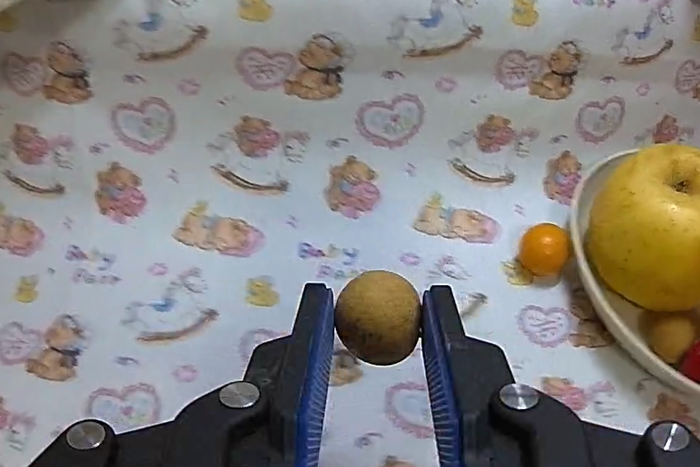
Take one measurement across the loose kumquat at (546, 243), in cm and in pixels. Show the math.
True size ≈ 2.9 cm
Edge pixels: (531, 276), (556, 225)
Apparent size = √((556 − 531)² + (276 − 225)²) = 57 px
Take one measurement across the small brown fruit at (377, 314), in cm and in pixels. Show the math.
True size ≈ 2.4 cm
Edge pixels: (377, 270), (377, 366)
Apparent size = 366 − 270 = 96 px
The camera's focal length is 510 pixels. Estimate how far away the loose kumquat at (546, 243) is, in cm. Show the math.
Distance from the camera = focal length × true size ÷ apparent size = 510 × 2.9 ÷ 57 = 25.9 cm
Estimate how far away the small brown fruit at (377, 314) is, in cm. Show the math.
Distance from the camera = focal length × true size ÷ apparent size = 510 × 2.4 ÷ 96 = 12.8 cm
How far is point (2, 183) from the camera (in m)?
0.241
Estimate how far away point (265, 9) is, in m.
0.218
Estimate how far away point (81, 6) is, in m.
0.201
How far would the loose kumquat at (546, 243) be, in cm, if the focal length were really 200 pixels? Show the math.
Distance from the camera = focal length × true size ÷ apparent size = 200 × 2.9 ÷ 57 = 10.2 cm
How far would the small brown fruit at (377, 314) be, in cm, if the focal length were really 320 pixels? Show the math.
Distance from the camera = focal length × true size ÷ apparent size = 320 × 2.4 ÷ 96 = 8.0 cm
